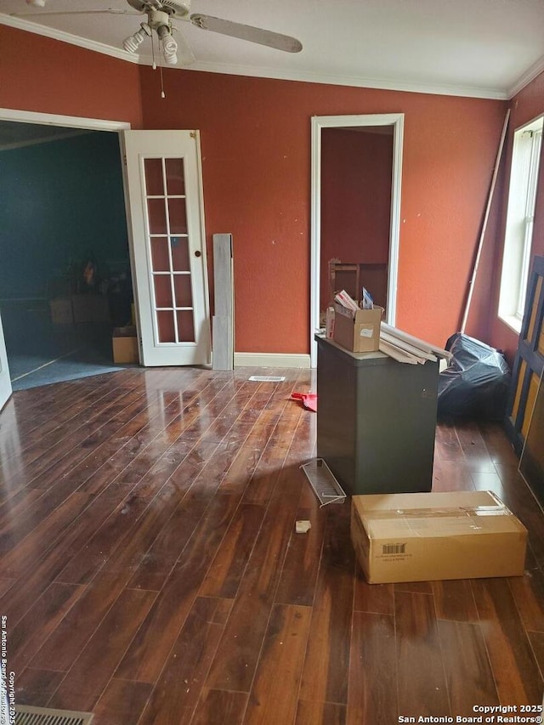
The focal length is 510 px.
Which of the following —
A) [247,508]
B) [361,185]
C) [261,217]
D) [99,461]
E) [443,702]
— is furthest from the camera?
[361,185]

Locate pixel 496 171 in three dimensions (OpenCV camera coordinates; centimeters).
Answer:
(189, -160, 425)

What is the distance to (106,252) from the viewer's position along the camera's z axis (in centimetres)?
679

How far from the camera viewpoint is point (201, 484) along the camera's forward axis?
266 centimetres

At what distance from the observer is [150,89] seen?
4.55 m

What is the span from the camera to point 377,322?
229 cm

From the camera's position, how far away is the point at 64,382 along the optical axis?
14.8 feet

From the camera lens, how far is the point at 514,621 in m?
1.69

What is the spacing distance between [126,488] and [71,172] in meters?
5.47

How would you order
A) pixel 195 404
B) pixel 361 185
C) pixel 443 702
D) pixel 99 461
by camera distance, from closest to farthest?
pixel 443 702, pixel 99 461, pixel 195 404, pixel 361 185

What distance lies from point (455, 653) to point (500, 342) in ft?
9.97

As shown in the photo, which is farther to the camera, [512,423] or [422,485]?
[512,423]

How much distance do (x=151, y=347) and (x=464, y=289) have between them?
2.96 m

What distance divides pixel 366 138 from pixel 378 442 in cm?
462

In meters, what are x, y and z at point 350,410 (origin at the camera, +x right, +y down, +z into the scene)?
(0.36, 0.22, 2.35)

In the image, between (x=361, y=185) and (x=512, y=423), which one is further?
(x=361, y=185)

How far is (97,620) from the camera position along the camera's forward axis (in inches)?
68.9

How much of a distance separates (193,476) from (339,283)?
4066 mm

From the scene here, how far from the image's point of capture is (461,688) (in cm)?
146

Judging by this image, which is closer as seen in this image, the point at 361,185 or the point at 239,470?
the point at 239,470

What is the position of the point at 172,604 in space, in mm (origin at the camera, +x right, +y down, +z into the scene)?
(-355, 868, 1814)

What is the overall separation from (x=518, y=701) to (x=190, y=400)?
116 inches

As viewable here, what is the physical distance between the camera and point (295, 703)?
143cm
